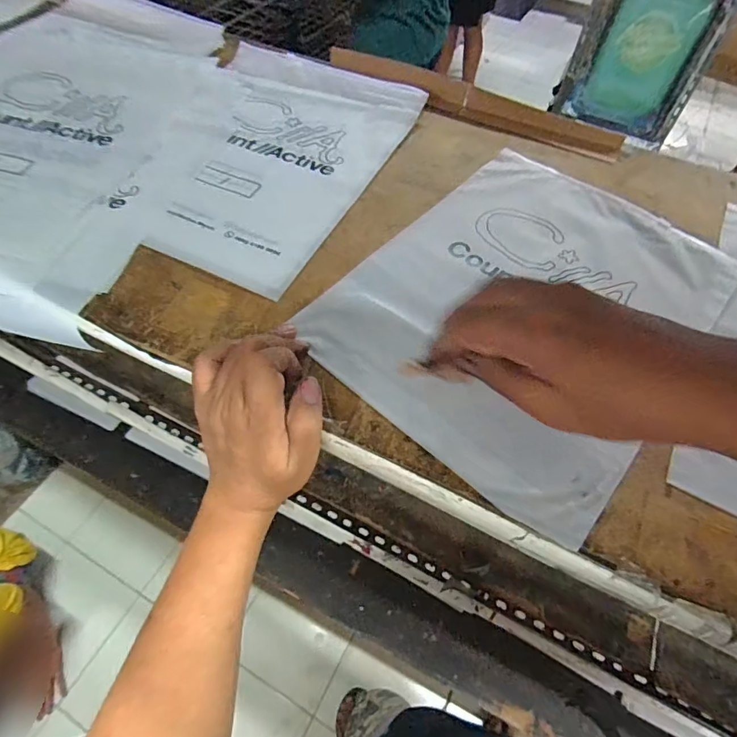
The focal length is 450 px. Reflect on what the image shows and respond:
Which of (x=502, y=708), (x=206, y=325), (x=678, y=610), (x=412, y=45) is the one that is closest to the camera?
(x=678, y=610)

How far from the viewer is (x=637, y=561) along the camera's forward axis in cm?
28.4

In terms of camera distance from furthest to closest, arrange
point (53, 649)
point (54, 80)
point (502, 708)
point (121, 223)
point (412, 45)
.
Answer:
point (412, 45) → point (53, 649) → point (502, 708) → point (54, 80) → point (121, 223)

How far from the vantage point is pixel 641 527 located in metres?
0.295

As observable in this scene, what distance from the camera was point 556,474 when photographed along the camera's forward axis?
31.1cm

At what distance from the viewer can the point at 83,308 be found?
0.374 m

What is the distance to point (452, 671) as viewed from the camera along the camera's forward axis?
87.0 centimetres

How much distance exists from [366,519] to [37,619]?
1120 mm

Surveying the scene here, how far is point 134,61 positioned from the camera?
1.979ft

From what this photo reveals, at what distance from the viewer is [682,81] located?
1.868m

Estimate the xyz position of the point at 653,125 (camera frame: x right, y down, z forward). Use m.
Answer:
(1.270, -1.080, 1.984)

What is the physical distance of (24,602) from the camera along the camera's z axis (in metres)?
1.128

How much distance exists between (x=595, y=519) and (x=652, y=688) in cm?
41.9

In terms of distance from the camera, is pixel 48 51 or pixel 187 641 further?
pixel 48 51

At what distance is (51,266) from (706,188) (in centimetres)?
67.3

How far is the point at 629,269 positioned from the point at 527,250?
0.095 metres

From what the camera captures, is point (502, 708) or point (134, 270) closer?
point (134, 270)

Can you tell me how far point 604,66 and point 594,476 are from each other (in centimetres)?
238.4

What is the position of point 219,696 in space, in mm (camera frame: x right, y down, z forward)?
(-98, 216, 294)

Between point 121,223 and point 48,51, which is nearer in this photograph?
point 121,223

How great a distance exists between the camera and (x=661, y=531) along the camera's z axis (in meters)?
0.294

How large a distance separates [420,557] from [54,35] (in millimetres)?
904

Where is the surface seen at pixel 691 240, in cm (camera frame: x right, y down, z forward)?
(31.3, -12.4, 43.2)
